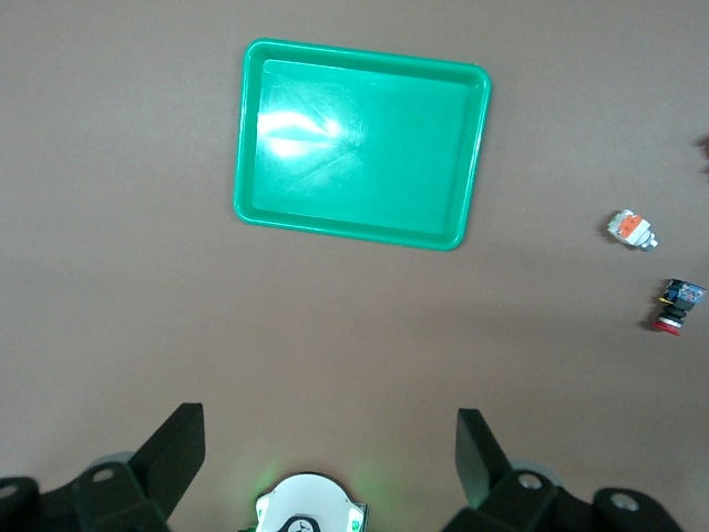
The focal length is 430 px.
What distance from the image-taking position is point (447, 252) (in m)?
0.647

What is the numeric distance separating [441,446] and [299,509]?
256mm

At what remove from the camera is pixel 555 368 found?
67.9cm

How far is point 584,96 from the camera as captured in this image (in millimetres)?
590

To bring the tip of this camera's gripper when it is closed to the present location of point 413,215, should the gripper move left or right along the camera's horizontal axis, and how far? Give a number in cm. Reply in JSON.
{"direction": "right", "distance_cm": 9.3}

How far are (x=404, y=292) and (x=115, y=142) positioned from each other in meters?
0.490

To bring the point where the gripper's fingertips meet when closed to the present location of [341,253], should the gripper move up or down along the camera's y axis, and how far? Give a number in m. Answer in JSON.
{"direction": "up", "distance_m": 0.089}

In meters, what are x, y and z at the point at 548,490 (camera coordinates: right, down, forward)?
(0.045, 0.052, 0.101)

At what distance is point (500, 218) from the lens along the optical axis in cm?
63.3

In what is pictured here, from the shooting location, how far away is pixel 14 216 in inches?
26.36

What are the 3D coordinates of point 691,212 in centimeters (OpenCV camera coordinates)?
(48.4, -8.5, 61.7)

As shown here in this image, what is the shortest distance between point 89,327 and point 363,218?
19.25 inches

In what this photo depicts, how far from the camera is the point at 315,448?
0.733 metres

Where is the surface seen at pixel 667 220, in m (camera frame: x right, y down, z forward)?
(0.452, -0.074, 0.621)

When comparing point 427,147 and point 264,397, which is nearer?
point 427,147

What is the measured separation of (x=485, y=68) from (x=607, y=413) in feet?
1.872

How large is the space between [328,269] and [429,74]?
0.313 m

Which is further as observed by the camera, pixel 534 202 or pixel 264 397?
pixel 264 397

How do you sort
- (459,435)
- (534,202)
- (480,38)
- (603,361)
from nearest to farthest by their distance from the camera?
(459,435) → (480,38) → (534,202) → (603,361)

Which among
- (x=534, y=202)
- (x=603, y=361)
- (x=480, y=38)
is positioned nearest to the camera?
(x=480, y=38)

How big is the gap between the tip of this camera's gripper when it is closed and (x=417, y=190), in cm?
50.8

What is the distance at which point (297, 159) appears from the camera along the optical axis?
63.0cm

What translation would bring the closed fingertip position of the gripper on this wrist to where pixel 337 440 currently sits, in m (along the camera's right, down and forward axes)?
(-0.025, 0.226, 0.563)

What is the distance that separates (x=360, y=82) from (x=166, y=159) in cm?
30.8

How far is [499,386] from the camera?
691 millimetres

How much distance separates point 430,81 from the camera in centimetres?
59.6
